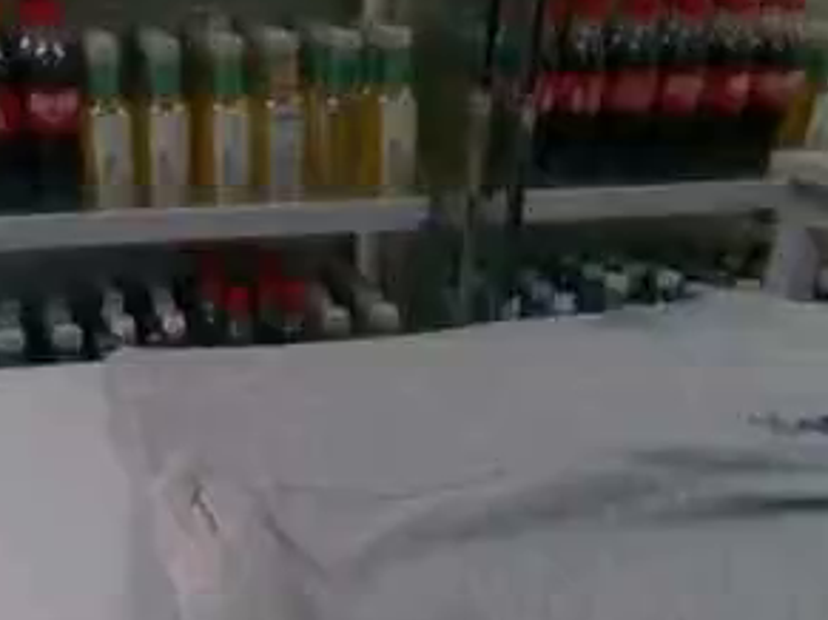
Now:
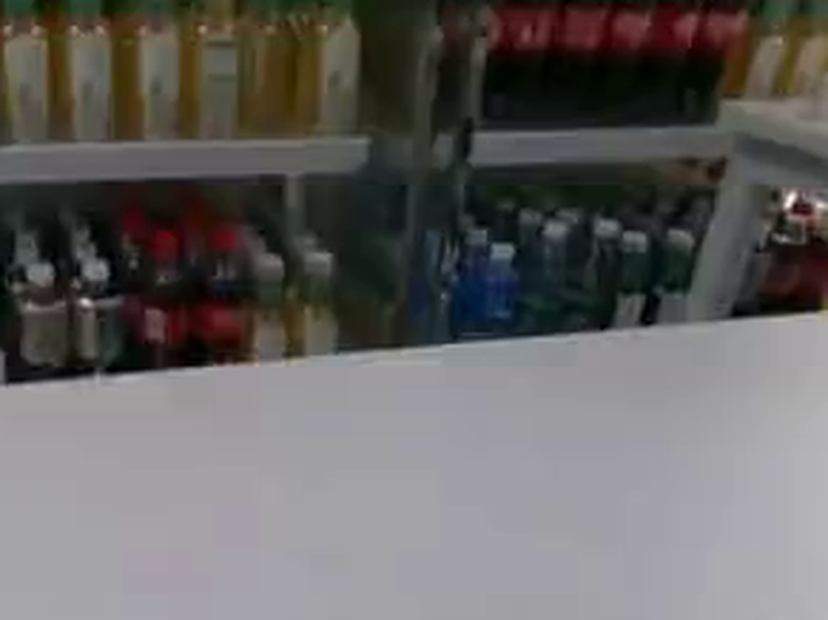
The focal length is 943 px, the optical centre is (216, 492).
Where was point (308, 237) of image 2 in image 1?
[375, 291]
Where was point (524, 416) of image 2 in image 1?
[487, 385]
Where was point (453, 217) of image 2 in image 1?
[512, 269]
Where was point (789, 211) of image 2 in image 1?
out of view
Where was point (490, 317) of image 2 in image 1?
hidden
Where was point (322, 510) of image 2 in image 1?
[294, 444]
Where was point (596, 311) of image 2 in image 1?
hidden
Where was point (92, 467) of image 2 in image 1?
[114, 415]
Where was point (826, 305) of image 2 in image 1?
out of view
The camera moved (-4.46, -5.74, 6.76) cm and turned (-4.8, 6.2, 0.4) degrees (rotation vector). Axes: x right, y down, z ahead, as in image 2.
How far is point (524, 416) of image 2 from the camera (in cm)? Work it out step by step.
Same point in image 1: (487, 385)
Lens distortion: small
With the camera's turn undone = (487, 385) rotated by (4.8, -6.2, -0.4) degrees = (381, 306)
Disparity in x = 381 − 524 = -143 px
Pixels from centre = 381 − 216 = 165 px
Depth = (focal length × move right − pixels from centre × move ahead) / disparity = (943 × (-4.46) − 165 × 6.76) / (-143) = (-4205.78 − 1115.4) / (-143) = -5321.18 / (-143) = 37.2 cm
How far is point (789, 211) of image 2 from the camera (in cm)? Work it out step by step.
Same point in image 1: out of view, so can't triangulate
Depth ≈ 141.7 cm
